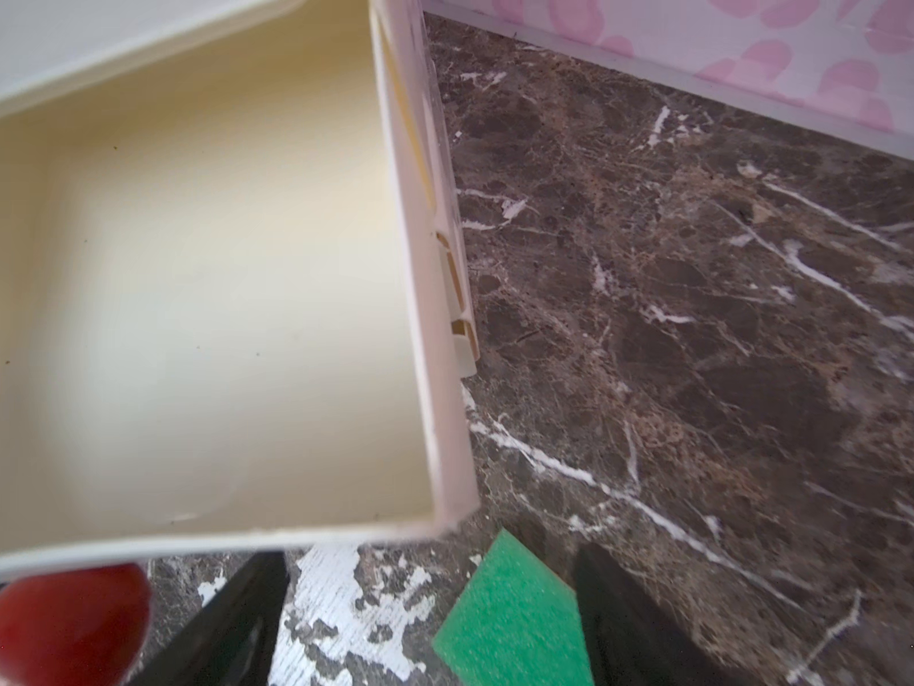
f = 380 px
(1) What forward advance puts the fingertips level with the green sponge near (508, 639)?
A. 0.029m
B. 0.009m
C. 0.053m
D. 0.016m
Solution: C
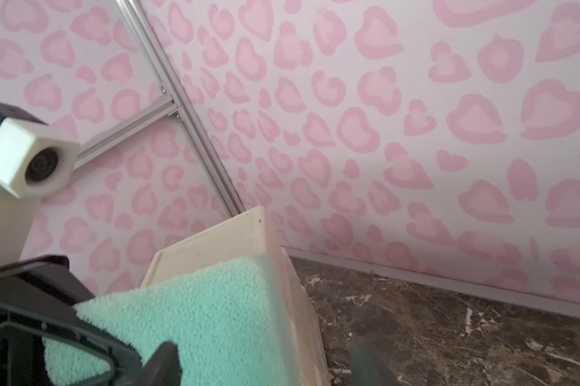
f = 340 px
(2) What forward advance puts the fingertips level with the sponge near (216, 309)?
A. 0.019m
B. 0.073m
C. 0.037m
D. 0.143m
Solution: C
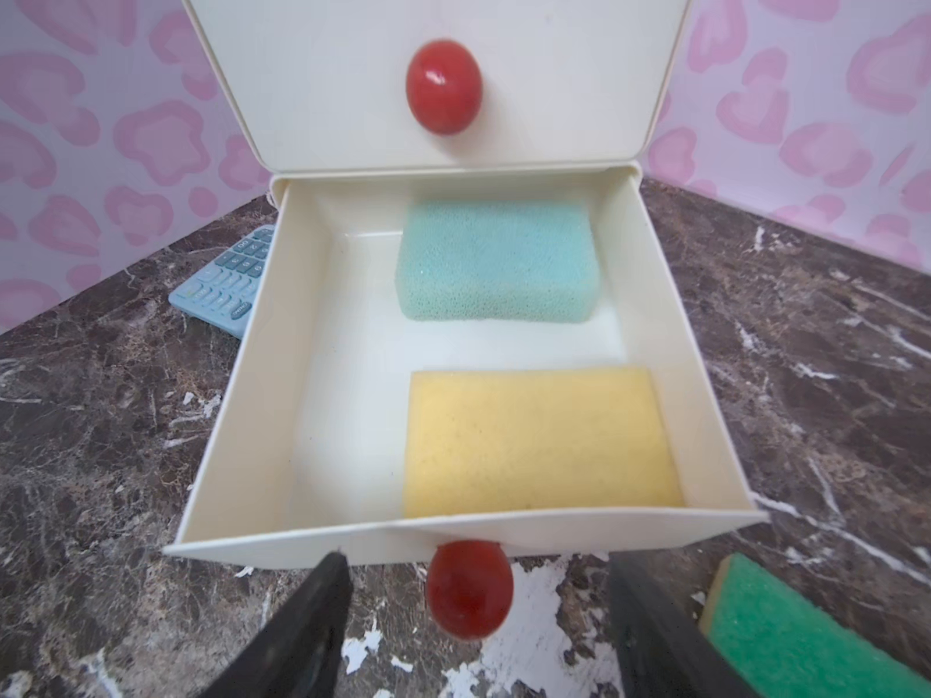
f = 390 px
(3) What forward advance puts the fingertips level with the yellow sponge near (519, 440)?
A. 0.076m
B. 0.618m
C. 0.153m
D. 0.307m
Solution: A
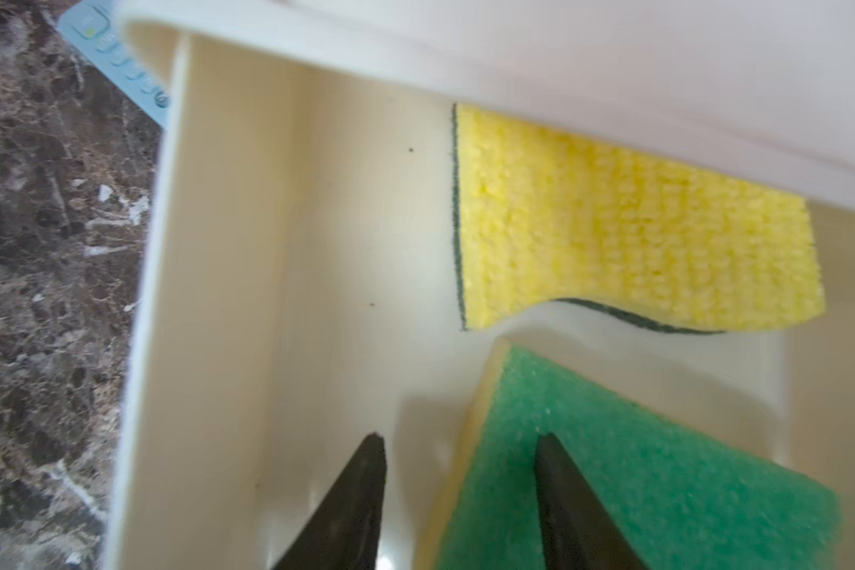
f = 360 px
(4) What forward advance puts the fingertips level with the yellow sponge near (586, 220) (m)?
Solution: 0.030m.
